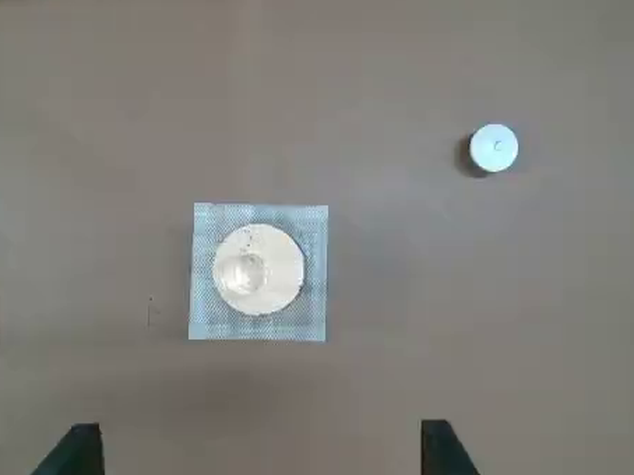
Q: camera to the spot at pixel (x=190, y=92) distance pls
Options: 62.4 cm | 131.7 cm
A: 62.4 cm
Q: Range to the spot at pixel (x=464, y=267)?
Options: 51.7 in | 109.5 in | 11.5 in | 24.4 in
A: 24.4 in
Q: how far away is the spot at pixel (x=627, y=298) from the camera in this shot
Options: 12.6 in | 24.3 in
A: 24.3 in
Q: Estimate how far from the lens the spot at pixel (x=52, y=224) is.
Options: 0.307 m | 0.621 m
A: 0.621 m
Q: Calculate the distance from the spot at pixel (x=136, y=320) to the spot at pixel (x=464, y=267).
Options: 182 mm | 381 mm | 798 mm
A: 381 mm
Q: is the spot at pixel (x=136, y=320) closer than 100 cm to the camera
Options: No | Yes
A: Yes
